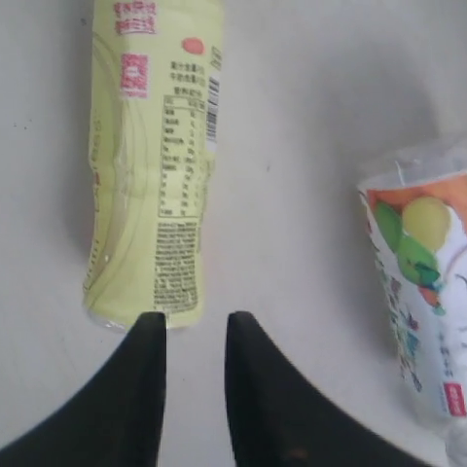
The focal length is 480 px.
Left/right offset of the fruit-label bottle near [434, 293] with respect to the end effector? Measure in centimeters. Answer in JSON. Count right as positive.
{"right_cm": 11.1}
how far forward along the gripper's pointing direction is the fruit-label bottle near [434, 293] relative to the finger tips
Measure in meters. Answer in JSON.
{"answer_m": 0.091}
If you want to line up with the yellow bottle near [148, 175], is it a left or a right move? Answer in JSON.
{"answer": "left"}
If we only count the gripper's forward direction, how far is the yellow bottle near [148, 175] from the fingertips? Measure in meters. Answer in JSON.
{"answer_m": 0.108}
